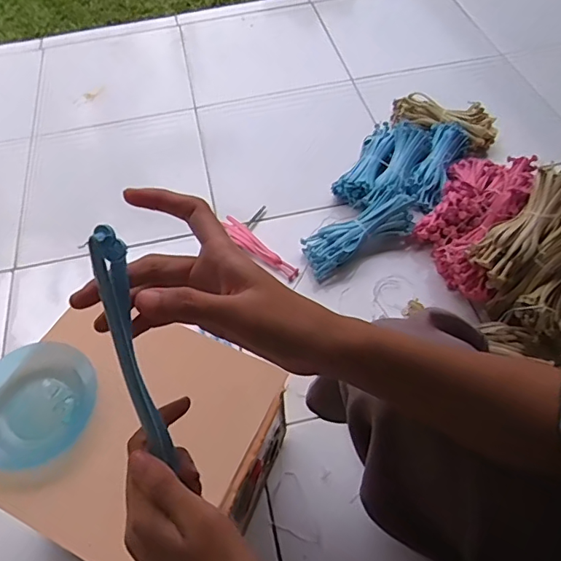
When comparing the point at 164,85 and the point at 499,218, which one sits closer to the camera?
the point at 499,218

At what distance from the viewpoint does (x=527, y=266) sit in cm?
73.8

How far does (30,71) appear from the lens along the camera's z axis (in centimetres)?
125.3

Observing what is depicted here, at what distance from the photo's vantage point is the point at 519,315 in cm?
75.5

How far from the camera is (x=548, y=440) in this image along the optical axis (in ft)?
1.077

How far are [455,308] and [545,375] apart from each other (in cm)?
55.9

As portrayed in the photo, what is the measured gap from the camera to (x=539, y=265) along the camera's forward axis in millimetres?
732

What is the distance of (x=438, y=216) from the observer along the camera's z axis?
0.858m

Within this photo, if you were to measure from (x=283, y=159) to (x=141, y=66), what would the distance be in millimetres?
448

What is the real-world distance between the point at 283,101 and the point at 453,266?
0.605 meters

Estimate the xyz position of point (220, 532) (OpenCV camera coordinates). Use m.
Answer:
(-0.031, 0.129, 0.260)

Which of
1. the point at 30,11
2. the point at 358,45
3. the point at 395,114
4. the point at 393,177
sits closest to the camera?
the point at 393,177

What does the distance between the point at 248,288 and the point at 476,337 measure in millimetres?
249

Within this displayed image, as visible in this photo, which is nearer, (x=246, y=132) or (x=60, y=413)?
(x=60, y=413)

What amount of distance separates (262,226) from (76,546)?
0.588 meters

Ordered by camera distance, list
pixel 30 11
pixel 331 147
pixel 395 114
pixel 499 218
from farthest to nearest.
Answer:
pixel 30 11 > pixel 331 147 > pixel 395 114 > pixel 499 218

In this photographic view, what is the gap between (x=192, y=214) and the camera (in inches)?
11.12

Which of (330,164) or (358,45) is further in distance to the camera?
(358,45)

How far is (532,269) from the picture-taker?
2.421 feet

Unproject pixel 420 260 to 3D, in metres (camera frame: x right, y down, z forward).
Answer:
(0.258, -0.038, 0.927)

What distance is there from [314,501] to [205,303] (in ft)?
1.756

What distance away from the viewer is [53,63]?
124.1 cm

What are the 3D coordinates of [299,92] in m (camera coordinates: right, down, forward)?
(0.046, -0.444, 1.151)
